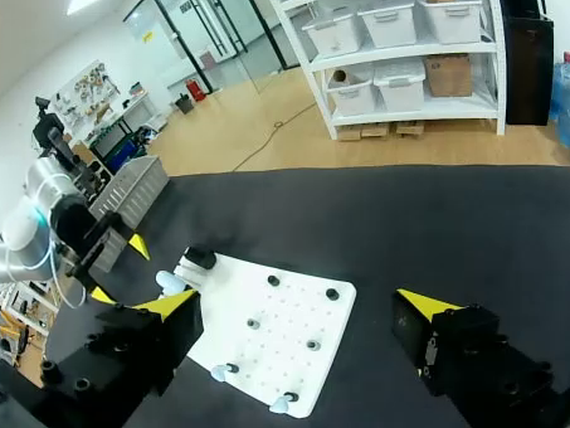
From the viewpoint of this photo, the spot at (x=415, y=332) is 7.7 cm away.
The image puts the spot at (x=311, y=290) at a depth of 29.8 cm.
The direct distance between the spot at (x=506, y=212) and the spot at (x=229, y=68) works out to 425.5 cm.
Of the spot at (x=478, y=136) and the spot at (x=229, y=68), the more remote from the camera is the spot at (x=229, y=68).
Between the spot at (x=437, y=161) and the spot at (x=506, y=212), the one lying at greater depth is the spot at (x=437, y=161).
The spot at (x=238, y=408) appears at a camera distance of 23.9 cm.
